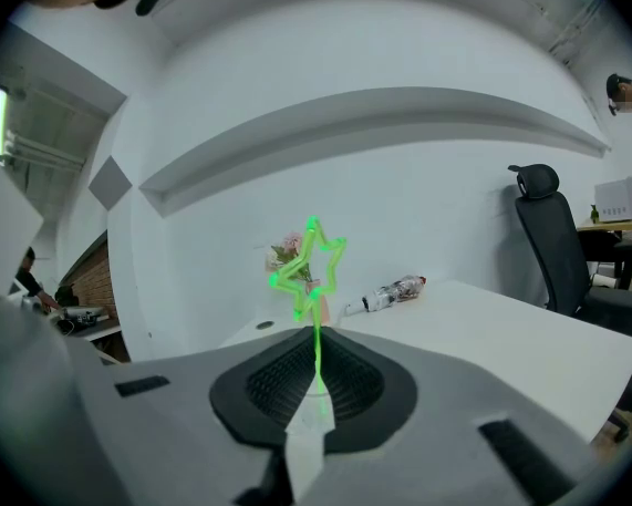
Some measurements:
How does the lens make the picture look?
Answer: Wide-angle, with strong fisheye distortion.
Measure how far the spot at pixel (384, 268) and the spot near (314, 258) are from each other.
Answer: 26.2 cm.
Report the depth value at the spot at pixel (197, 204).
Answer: 70.6 cm.
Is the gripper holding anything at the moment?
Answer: Yes, it appears to be holding a star-shaped wand by its stem.
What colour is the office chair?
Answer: The office chair is black.
